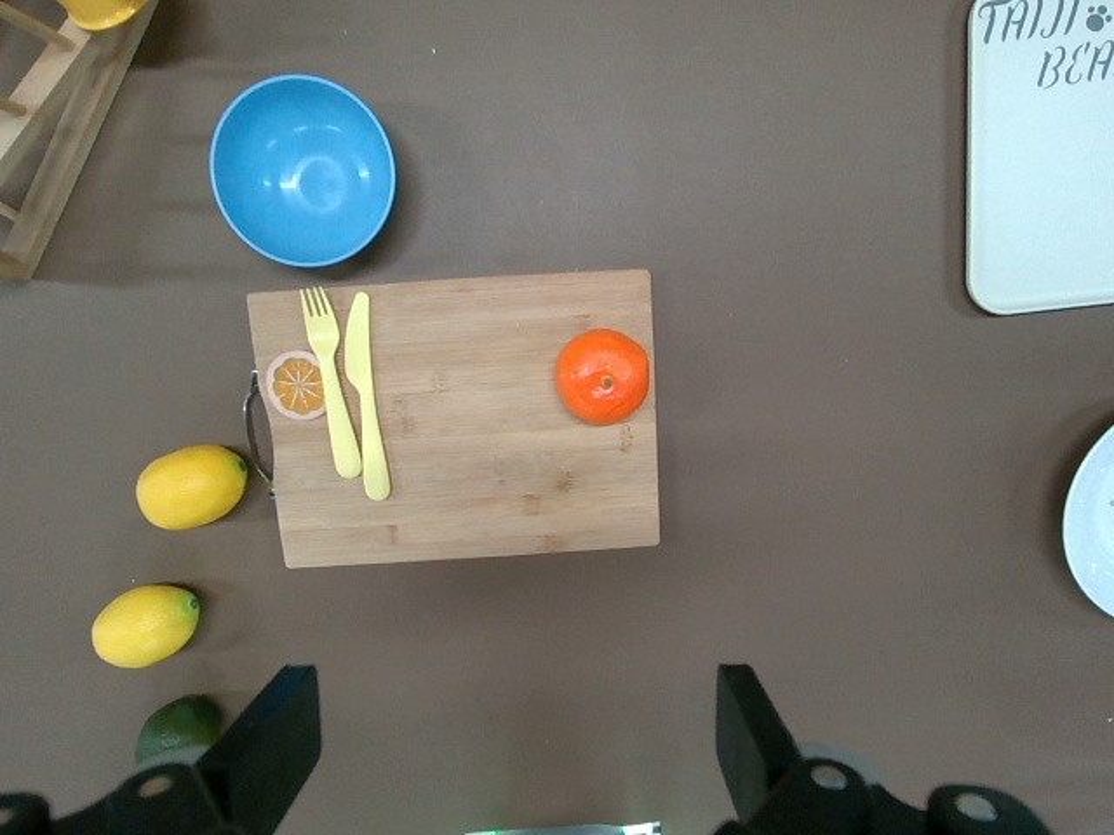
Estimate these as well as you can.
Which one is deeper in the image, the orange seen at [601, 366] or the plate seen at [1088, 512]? The plate, I'd say.
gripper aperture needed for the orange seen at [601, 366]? Roughly 70 mm.
